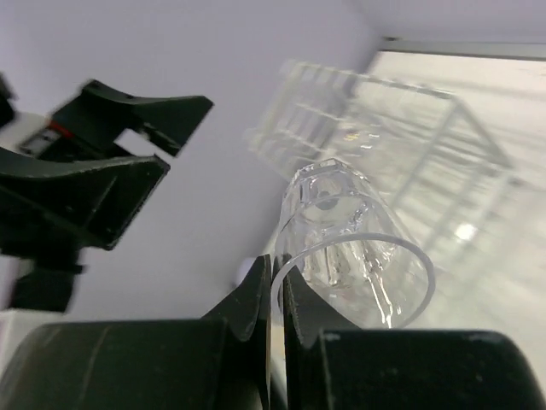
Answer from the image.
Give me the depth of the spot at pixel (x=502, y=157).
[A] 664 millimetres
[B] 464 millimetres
B
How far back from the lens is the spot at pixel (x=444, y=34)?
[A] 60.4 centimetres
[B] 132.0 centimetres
A
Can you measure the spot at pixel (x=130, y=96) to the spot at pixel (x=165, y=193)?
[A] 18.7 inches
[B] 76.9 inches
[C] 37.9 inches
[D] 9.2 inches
A
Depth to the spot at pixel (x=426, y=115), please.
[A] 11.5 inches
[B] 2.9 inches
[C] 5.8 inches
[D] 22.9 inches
D
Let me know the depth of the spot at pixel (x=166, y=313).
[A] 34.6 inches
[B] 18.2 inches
A
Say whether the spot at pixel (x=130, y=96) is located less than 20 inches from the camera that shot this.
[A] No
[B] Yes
B
